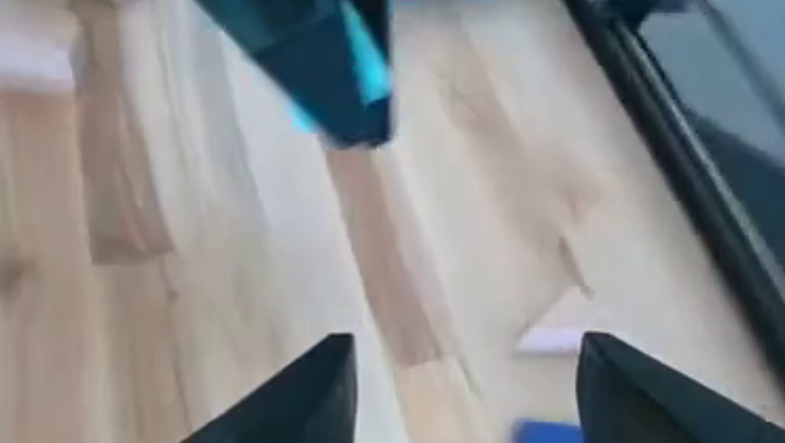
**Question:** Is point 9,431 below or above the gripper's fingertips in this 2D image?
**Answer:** Point 9,431 appears below the gripper's fingertips in the 2D image.

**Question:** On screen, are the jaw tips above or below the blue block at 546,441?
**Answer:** In the image, the jaw tips are above the blue block at 546,441.

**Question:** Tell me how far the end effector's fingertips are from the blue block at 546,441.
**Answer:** I'd put it at 243 mm.

